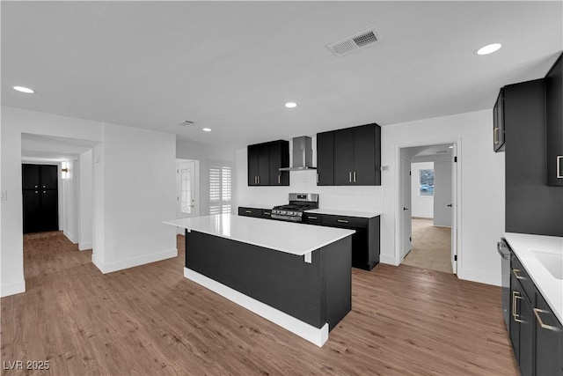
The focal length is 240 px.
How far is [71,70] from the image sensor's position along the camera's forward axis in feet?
6.92

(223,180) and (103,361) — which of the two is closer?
(103,361)

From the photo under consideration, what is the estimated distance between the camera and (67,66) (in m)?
2.05

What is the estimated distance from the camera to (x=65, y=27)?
5.08 ft

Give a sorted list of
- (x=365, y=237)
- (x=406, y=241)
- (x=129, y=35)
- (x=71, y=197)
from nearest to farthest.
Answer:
(x=129, y=35), (x=365, y=237), (x=406, y=241), (x=71, y=197)

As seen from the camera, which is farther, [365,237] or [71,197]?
[71,197]

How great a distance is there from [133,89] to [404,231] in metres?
4.70

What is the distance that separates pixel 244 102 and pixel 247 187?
373cm

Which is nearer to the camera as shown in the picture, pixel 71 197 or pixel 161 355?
pixel 161 355

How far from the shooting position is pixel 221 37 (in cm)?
166

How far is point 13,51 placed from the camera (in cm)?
181

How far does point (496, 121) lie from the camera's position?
2852 millimetres

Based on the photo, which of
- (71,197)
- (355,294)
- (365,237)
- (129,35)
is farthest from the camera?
(71,197)

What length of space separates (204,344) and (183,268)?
220cm

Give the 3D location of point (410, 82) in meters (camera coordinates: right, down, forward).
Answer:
(1.30, -1.06, 2.41)

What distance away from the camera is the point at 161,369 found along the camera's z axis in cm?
185

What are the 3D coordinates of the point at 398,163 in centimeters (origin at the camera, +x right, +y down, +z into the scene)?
(202, -42, 412)

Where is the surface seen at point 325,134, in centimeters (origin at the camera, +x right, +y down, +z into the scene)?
(84, -103, 461)

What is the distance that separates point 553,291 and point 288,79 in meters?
2.32

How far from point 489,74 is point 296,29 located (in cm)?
197

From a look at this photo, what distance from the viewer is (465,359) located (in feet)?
6.31

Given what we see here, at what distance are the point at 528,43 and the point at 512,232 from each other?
5.66 ft

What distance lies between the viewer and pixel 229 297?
9.66 feet
